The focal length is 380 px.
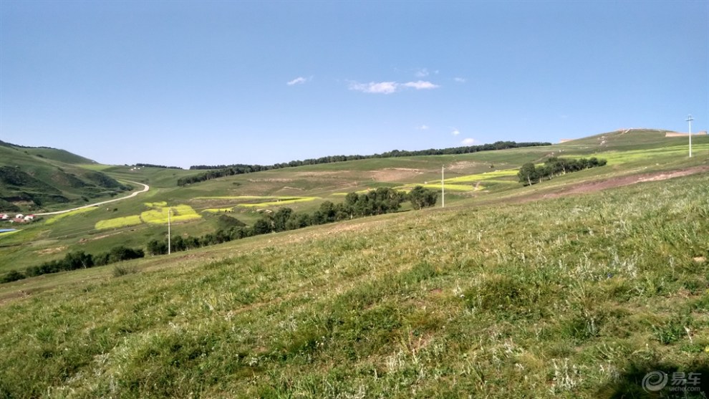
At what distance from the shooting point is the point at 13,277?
61.2m

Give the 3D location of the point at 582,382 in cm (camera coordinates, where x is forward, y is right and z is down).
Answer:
(467, 283, 228)

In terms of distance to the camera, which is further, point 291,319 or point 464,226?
point 464,226

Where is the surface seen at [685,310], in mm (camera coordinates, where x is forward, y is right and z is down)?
(5707, 5021, 1683)

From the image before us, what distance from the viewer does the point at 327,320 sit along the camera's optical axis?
7574 mm

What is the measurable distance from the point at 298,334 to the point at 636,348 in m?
5.38

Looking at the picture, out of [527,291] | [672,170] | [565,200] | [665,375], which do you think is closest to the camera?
[665,375]

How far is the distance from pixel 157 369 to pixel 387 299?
4651 millimetres

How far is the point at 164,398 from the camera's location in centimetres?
627

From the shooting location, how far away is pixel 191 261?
30906 millimetres

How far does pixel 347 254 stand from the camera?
47.9 ft

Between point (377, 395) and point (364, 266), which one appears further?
point (364, 266)

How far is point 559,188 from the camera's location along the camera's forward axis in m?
49.2

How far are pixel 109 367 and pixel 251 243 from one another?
129 ft

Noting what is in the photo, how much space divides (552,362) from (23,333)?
48.3 feet

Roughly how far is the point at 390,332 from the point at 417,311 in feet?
2.24

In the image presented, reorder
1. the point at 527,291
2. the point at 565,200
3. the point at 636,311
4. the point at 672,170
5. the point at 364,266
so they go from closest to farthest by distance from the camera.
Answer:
the point at 636,311 → the point at 527,291 → the point at 364,266 → the point at 565,200 → the point at 672,170

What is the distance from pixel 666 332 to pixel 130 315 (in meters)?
12.7

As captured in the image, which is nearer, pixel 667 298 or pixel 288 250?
pixel 667 298

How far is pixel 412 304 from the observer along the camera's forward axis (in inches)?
305

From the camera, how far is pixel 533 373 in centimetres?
502

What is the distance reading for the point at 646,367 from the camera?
4645 millimetres

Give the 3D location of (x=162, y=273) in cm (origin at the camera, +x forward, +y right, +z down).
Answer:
(2088, -1062, 409)
